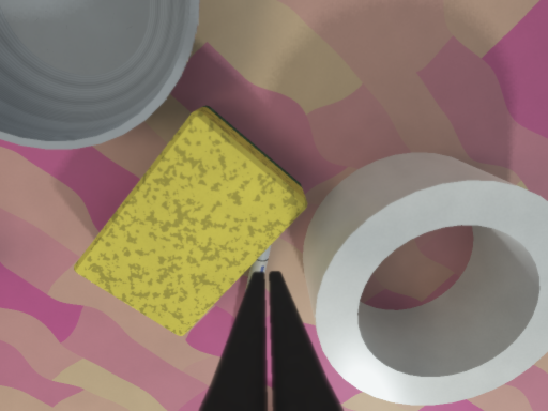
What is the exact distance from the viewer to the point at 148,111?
0.12 m

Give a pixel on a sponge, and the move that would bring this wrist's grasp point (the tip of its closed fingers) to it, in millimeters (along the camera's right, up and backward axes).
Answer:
(193, 224), offset (-33, 16, -51)

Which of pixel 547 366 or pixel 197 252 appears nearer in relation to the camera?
pixel 197 252

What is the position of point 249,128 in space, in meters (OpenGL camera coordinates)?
(-0.011, 0.036, -0.164)

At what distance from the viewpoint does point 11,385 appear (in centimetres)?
21.4

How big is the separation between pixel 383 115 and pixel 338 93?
2.4 cm

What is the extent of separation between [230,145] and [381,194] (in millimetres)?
63

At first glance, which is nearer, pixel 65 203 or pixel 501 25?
pixel 501 25

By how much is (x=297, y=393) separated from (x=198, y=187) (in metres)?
0.10

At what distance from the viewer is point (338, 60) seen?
0.15 meters

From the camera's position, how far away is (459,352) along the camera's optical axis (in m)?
0.17

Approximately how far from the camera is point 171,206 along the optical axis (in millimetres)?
147

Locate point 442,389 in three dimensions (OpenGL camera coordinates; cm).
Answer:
(7.8, -8.5, -16.1)

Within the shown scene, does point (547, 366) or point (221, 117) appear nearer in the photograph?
point (221, 117)

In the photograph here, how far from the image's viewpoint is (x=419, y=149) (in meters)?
0.17

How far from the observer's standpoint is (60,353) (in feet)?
0.68

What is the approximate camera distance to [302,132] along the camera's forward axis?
0.542ft

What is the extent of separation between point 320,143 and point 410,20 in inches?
2.53
